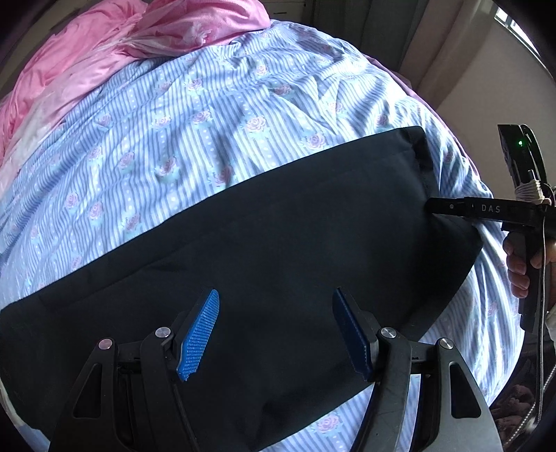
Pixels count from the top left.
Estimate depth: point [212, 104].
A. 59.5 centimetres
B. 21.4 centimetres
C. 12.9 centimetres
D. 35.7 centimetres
B
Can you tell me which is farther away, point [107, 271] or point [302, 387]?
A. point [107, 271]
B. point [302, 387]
A
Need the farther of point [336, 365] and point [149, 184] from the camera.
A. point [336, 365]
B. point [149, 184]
B
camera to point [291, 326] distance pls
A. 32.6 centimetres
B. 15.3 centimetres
B
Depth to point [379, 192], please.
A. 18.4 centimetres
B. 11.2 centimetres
A
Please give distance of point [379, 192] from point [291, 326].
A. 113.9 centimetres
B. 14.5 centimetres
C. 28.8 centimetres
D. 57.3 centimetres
B
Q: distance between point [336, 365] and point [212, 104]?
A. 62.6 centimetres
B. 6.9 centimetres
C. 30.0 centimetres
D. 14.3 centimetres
C
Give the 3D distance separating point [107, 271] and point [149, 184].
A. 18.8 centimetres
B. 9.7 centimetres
B
